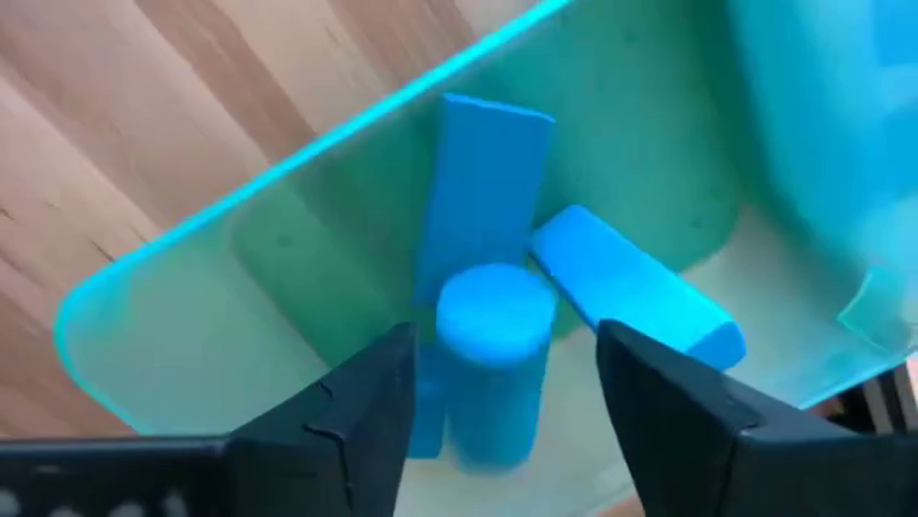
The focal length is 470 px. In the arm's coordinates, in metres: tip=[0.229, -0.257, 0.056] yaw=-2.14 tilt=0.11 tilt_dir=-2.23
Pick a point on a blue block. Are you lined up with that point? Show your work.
Blue block: pixel (492, 352)
Spot straight below the gripper: (507, 329)
Error right in the image ≈ -0.004 m
Error up in the image ≈ -0.005 m
Image right, in the arm's axes = (cos(yaw), sin(yaw)) = (cos(-2.14), sin(-2.14)) = (-0.539, -0.842)
Image up, in the arm's axes = (-sin(yaw), cos(yaw)) = (0.842, -0.539)
Move = error right × image right + error up × image up = -0.004 × (-0.539, -0.842) + (-0.005) × (0.842, -0.539) = (-0.002, 0.006) m
New position = tip + move = (0.229, -0.257) + (-0.002, 0.006) = (0.227, -0.251) m
Distance to move = √((-0.002)² + 0.006²) = 0.006 m
Lined up (within 0.02 m)? 0.006 < 0.02, so yes
